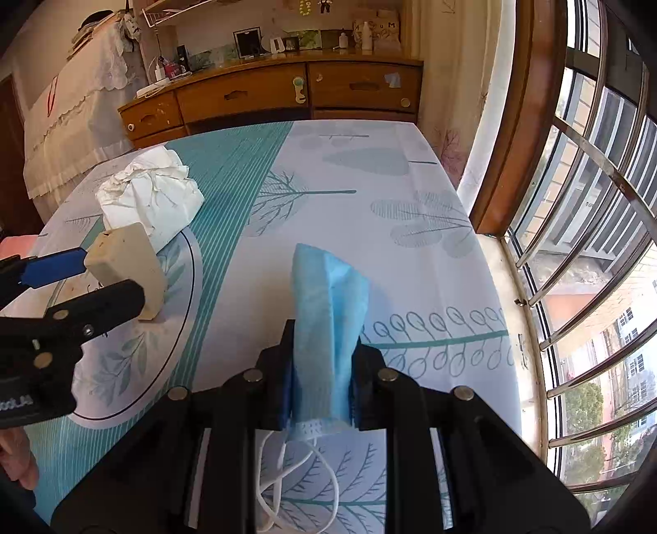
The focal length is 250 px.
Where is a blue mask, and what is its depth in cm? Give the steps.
Location: (328, 296)
Edge pixels: (293, 341), (356, 343)
Size in pixels = sqrt((356 - 293)^2 + (343 - 341)^2) = 63 px
Physical size: about 2.4 cm
Distance = focal length * physical size / size in pixels = 250 * 2.4 / 63 = 9.5 cm
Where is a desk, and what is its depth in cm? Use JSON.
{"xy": [370, 173], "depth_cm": 22.0}
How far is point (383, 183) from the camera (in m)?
0.21
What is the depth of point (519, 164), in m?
0.44
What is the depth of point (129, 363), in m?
0.11
